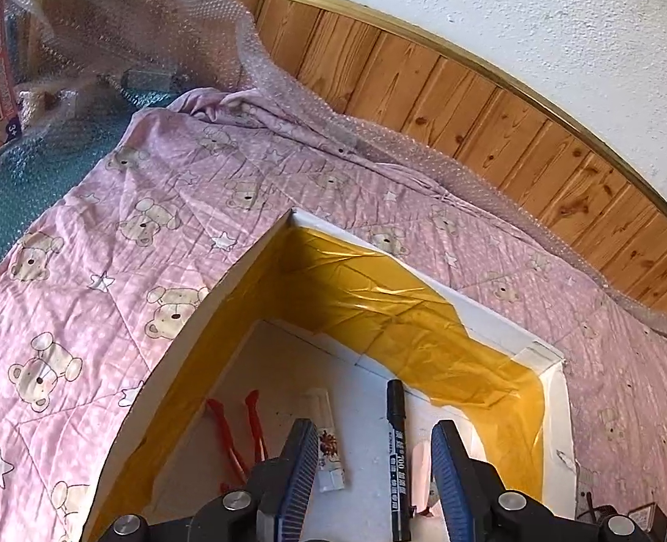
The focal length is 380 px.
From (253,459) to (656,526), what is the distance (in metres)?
0.433

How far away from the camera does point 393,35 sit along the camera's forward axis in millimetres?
461

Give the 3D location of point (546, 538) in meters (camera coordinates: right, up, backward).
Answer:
(0.043, -0.053, -0.052)

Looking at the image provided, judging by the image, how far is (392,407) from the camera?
28.7cm

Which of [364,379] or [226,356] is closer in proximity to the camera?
[226,356]

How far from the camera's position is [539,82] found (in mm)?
447

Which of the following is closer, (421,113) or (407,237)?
(407,237)

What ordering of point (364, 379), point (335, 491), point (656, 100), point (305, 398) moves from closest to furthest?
point (335, 491) < point (305, 398) < point (364, 379) < point (656, 100)

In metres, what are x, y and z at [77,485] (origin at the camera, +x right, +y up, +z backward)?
(-0.179, -0.131, -0.178)

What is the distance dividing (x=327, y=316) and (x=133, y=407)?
7.04 inches

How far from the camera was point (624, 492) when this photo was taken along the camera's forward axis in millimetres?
296

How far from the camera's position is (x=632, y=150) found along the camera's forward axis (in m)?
0.451

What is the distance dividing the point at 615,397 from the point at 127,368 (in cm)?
60.0

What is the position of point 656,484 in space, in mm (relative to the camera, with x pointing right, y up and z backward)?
(460, -285, -318)

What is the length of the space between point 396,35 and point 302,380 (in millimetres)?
476

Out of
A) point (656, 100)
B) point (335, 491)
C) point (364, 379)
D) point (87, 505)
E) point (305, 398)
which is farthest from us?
point (656, 100)

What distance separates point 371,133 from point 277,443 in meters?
0.442

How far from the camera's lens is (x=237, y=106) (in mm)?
541

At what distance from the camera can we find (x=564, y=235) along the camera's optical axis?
1.917 feet

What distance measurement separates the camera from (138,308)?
0.950 feet

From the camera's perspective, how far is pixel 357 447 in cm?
26.4

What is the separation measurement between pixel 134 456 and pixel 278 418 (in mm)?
134
